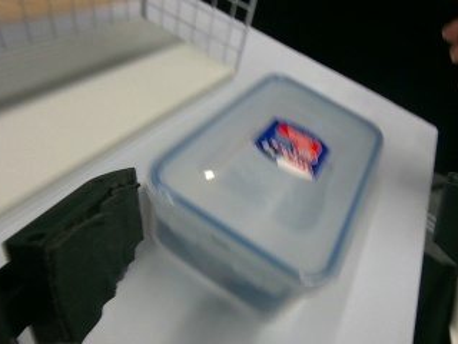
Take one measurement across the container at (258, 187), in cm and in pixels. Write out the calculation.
Actual size ≈ 12.1 cm
Opposite edges: (186, 138), (348, 238)
Apparent size = √((348 - 186)² + (238 - 138)²) = 190 px
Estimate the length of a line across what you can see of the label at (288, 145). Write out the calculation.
Actual size ≈ 4.9 cm
Opposite edges: (263, 133), (323, 163)
Apparent size = √((323 - 263)² + (163 - 133)²) = 67 px
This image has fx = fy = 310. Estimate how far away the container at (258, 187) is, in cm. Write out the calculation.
Depth = focal length · actual size / apparent size = 310 · 12.1 / 190 = 19.7 cm
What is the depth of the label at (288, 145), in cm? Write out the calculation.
Depth = focal length · actual size / apparent size = 310 · 4.9 / 67 = 22.7 cm
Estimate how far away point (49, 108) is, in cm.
26.1
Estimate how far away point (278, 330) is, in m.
0.21
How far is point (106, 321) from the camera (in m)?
0.18
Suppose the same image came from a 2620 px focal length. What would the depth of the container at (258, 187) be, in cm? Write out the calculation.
Depth = focal length · actual size / apparent size = 2620 · 12.1 / 190 = 166.9 cm
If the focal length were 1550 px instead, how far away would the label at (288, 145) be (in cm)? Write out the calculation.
Depth = focal length · actual size / apparent size = 1550 · 4.9 / 67 = 113.4 cm
